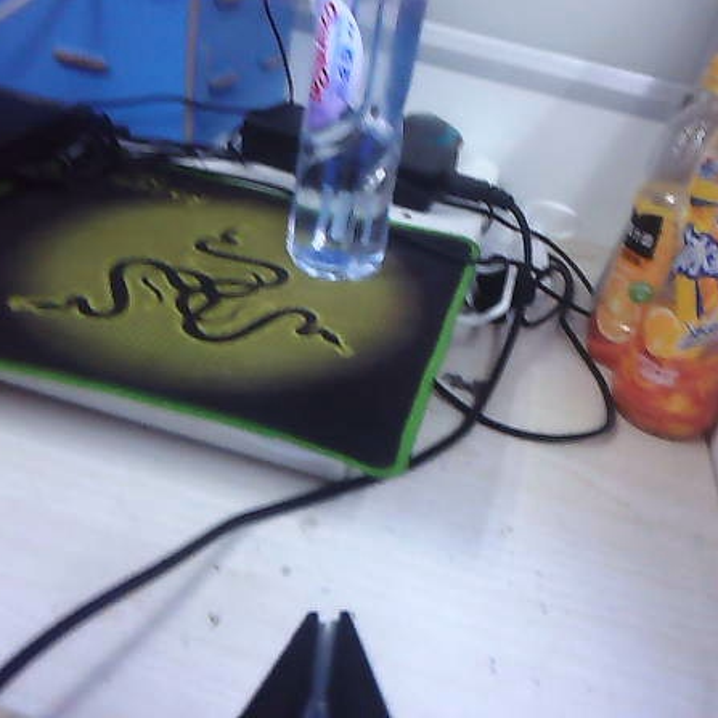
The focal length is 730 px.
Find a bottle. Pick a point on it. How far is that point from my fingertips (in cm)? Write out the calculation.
Where the fingertips would meet: at (326, 614), depth ≈ 9.6 cm
Bottle: at (370, 18), depth ≈ 34.9 cm
Ahead = object depth − fingertip depth = 34.9 − 9.6 = 25.3 cm
Right of the fingertips ≈ -0.3 cm
Down from the fingertips ≈ -18.6 cm
Distance = √(ahead² + right² + down²) = √(25.3² + (-0.3)² + (-18.6)²) = 31.4 cm
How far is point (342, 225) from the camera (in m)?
0.404
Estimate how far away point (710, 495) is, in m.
0.420
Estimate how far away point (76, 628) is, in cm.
28.0
